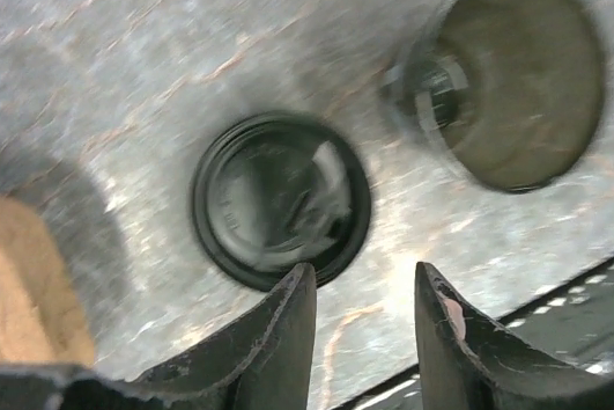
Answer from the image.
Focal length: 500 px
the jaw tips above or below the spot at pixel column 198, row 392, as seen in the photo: above
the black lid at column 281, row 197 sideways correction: 1.7 inches to the left
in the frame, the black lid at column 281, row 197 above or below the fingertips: above
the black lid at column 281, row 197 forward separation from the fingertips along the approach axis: 3.8 inches
